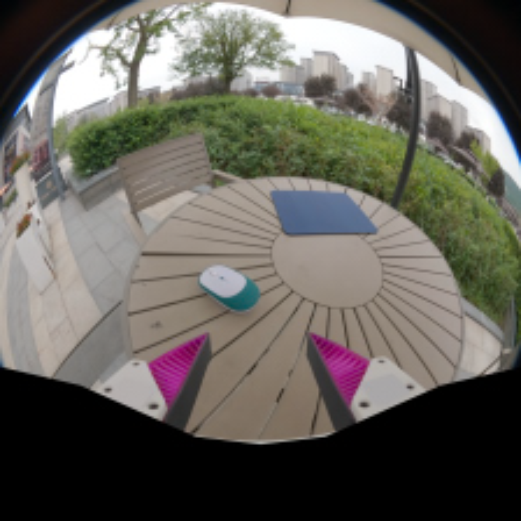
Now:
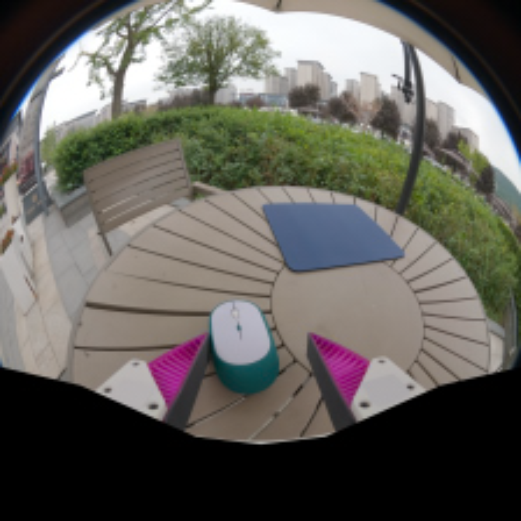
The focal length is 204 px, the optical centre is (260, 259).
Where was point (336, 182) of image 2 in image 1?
[343, 173]
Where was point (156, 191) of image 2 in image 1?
[182, 178]
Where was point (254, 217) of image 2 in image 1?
[264, 199]
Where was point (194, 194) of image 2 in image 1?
[214, 181]
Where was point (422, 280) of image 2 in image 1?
[390, 251]
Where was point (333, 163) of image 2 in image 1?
[342, 156]
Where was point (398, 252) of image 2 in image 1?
[373, 229]
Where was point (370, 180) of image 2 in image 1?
[375, 172]
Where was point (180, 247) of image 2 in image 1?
[211, 218]
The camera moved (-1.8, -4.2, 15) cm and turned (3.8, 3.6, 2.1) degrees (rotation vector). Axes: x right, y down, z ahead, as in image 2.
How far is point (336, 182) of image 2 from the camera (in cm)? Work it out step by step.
Same point in image 1: (343, 173)
Lens distortion: too large to triangulate
Depth by eye ≈ 143.9 cm
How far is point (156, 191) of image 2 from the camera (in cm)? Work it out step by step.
Same point in image 1: (182, 178)
Lens distortion: too large to triangulate
Depth by eye ≈ 74.4 cm
